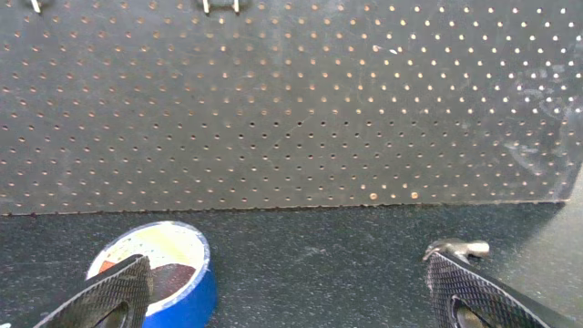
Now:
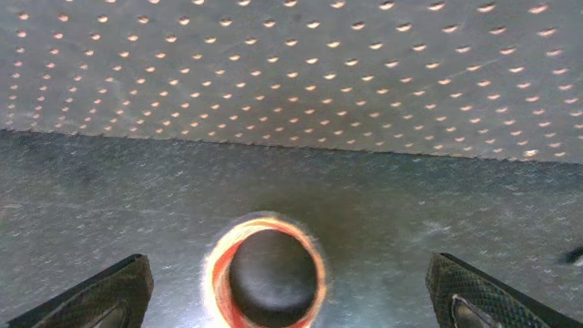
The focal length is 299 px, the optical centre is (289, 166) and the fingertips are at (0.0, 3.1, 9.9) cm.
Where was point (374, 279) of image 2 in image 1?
[262, 291]
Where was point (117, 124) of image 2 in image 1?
[53, 198]
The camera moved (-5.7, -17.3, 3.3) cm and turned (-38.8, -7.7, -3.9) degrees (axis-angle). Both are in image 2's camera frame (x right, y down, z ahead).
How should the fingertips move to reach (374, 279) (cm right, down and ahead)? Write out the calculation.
Match in image 1: (262, 291)
Lens distortion: small
Without the rotation = (262, 291) rotated by (38.8, 7.7, 3.9) degrees = (303, 79)
Parallax in y = 79 − 279 = -200 px
Pixels from centre = 79 − 166 = -87 px
Depth = (focal length × move down − pixels from centre × move ahead) ÷ parallax = (299 × (-17.3) − (-87) × 3.3) ÷ (-200) = (-5172.7 − (-287.1)) ÷ (-200) = -4885.6 ÷ (-200) = 24.4 cm
Right of the camera = (x − centre x) × depth ÷ focal length = (374 − 289) × 24.4 ÷ 299 = 6.9 cm
Down from the camera = (y − centre y) × depth ÷ focal length = (279 − 166) × 24.4 ÷ 299 = 9.2 cm
Offset = (right, down, depth) − fingertips = (6.9, 9.2, 24.4) − (0.0, 3.1, 9.9) = (6.9, 6.1, 14.5) cm
Would closing now pinch that exact spot? no
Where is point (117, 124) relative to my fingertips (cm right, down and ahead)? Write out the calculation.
Match in image 1: (53, 198)
Lens distortion: small
Without the rotation = (53, 198) rotated by (38.8, 7.7, 3.9) degrees = (82, -36)
Parallax in y = -36 − 124 = -160 px
Pixels from centre = -36 − 166 = -202 px
Depth = (focal length × move down − pixels from centre × move ahead) ÷ parallax = (299 × (-17.3) − (-202) × 3.3) ÷ (-160) = (-5172.7 − (-666.6)) ÷ (-160) = -4506.1 ÷ (-160) = 28.2 cm
Right of the camera = (x − centre x) × depth ÷ focal length = (117 − 289) × 28.2 ÷ 299 = -16.2 cm
Down from the camera = (y − centre y) × depth ÷ focal length = (124 − 166) × 28.2 ÷ 299 = -4.0 cm
Offset = (right, down, depth) − fingertips = (-16.2, -4.0, 28.2) − (0.0, 3.1, 9.9) = (-16.2, -7.1, 18.3) cm
Would closing now pinch that exact spot? no
